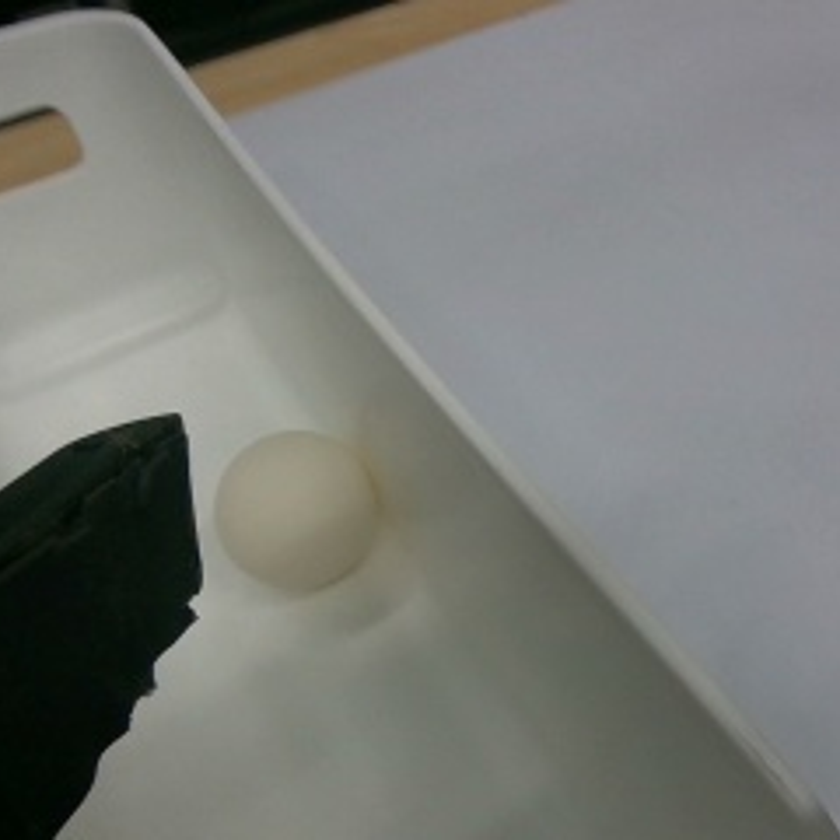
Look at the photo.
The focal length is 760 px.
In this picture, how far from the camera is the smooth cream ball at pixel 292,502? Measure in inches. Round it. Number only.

7

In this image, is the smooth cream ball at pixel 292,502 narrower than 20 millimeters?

nope

